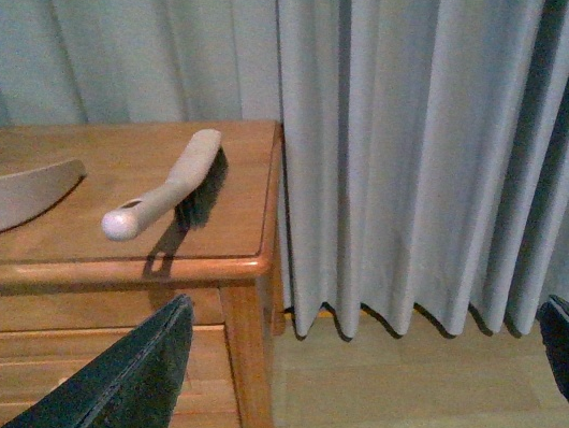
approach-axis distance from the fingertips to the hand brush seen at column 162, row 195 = 0.23 m
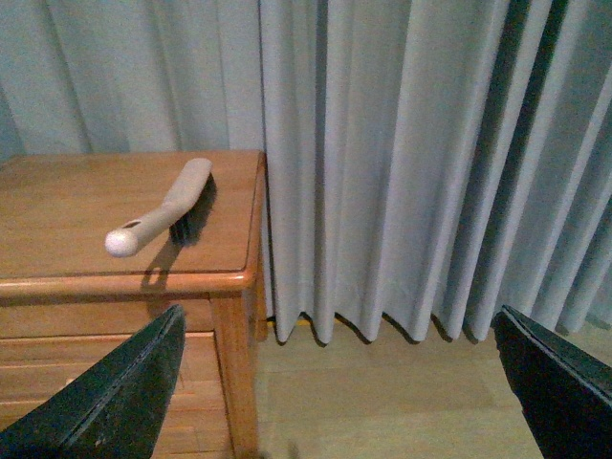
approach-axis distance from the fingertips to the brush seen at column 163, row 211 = 0.25 m
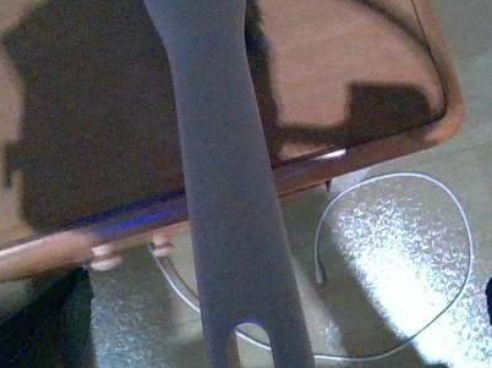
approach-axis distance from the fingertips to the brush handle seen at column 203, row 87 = 0.07 m
